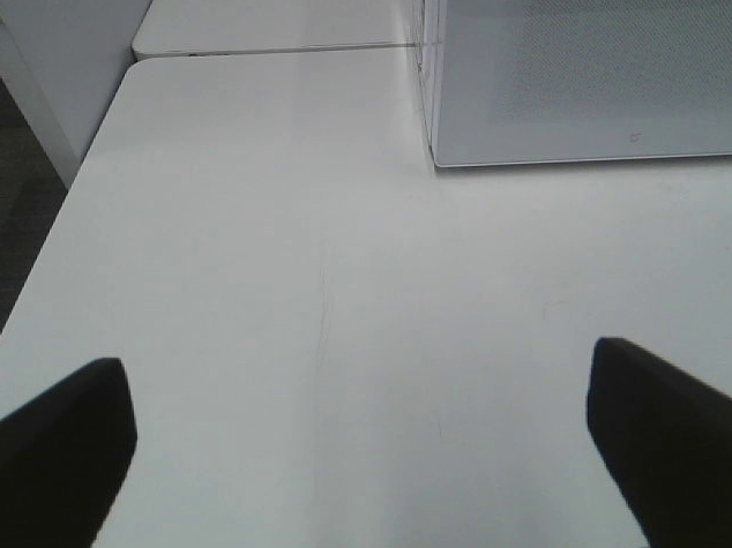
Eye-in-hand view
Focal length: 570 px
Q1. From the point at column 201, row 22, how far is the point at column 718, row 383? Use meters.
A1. They're about 0.730 meters apart.

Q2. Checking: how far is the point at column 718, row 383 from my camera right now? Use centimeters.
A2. The depth is 38.4 centimeters.

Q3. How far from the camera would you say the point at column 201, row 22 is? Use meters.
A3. Somewhere near 0.771 meters.

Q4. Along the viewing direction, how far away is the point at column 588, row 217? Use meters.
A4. Around 0.488 meters.

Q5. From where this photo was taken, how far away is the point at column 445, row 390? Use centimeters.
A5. The point at column 445, row 390 sits about 39.1 centimeters away.

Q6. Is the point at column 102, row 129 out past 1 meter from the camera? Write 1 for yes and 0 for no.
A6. 0

